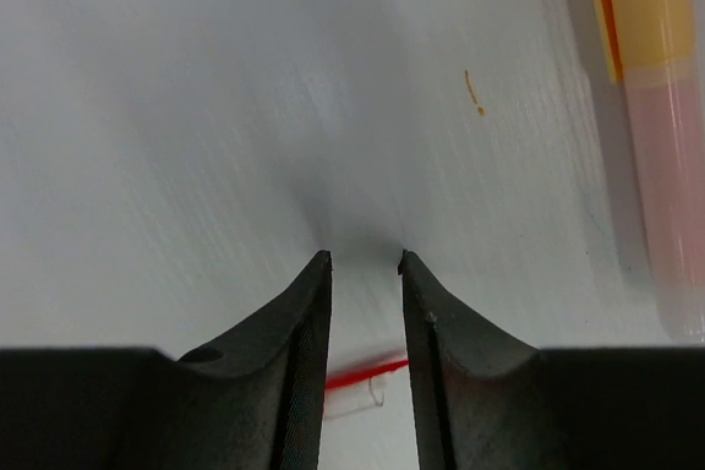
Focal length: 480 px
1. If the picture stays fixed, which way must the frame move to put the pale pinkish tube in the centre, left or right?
right
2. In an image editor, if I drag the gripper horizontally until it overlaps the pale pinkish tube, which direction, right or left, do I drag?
right
